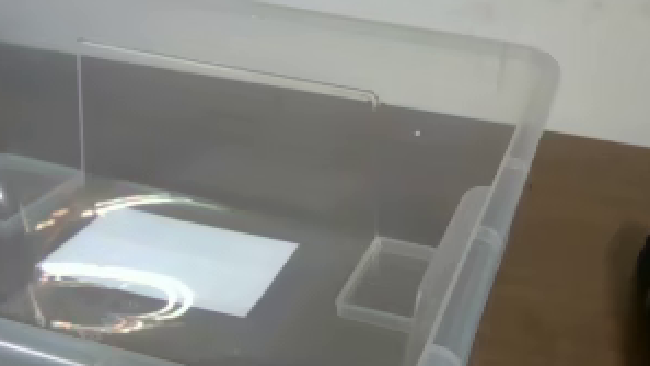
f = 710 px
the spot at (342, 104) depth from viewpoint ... 40.8 centimetres
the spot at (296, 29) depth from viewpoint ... 40.0 centimetres
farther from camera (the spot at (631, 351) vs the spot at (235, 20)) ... The spot at (235, 20)
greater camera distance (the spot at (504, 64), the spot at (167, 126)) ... The spot at (167, 126)
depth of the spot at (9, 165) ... 51.7 centimetres
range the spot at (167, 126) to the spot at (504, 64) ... 21.6 centimetres
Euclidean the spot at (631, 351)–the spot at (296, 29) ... 25.3 centimetres
